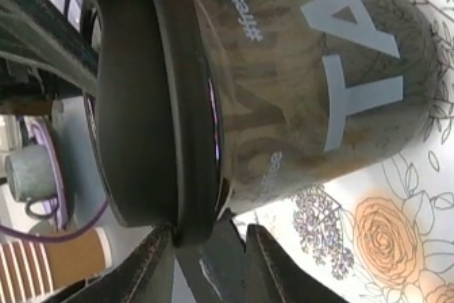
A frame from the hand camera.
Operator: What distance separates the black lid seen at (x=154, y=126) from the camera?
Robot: 127 mm
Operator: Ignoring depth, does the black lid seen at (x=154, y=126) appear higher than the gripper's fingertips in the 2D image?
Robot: Yes
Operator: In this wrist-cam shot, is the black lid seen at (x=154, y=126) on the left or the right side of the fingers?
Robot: Left
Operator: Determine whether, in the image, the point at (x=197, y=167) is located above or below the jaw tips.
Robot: Above
